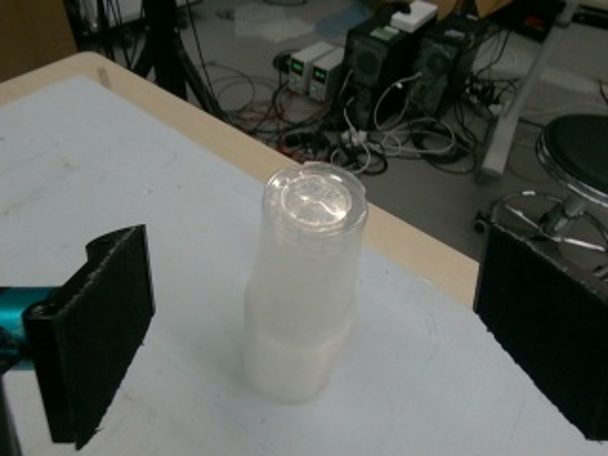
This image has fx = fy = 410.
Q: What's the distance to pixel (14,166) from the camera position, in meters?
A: That's 0.436 m.
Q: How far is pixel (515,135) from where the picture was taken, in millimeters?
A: It's 1809 mm away.
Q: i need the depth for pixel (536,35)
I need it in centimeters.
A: I'd say 227.4 cm.
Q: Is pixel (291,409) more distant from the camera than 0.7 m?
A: No
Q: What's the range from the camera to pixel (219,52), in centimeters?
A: Somewhere near 209.3 cm.
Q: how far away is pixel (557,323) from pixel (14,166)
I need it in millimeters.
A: 523 mm or so.
